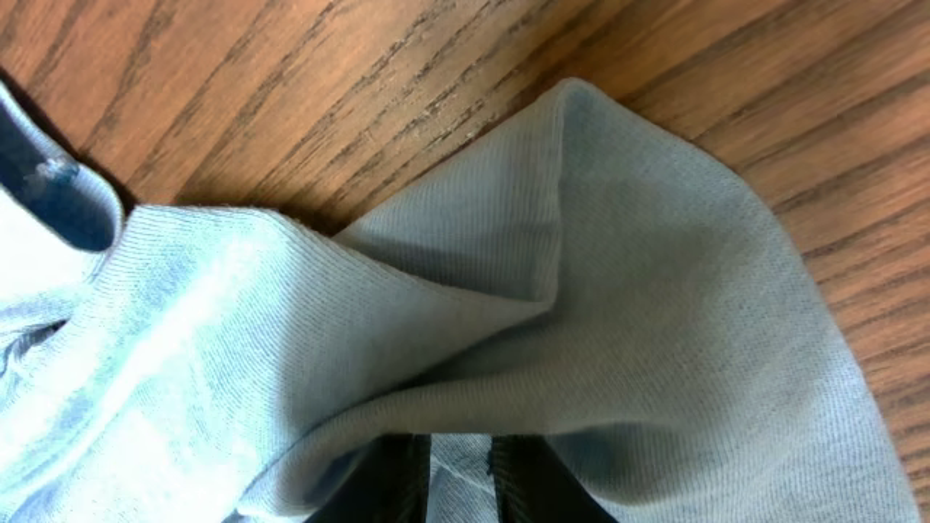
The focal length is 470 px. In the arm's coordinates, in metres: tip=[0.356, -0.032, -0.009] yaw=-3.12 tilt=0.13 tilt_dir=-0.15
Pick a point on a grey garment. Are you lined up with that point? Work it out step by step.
Grey garment: at (567, 297)
Spot straight below the gripper: (459, 432)
Offset right in the picture: about 0.018 m
Offset up in the picture: about 0.034 m
Picture right, in the arm's axes = (cos(yaw), sin(yaw)) = (cos(-3.12), sin(-3.12)) = (-1.000, -0.022)
Picture up, in the arm's axes = (-sin(yaw), cos(yaw)) = (0.022, -1.000)
Move = offset right * picture right + offset up * picture up = 0.018 * (-1.000, -0.022) + 0.034 * (0.022, -1.000) = (-0.017, -0.034) m
New position = tip + move = (0.356, -0.032) + (-0.017, -0.034) = (0.339, -0.066) m
Length of the move = sqrt((-0.017)^2 + (-0.034)^2) = 0.038 m
Lined up (within 0.02 m)? 0.038 >= 0.02, so no
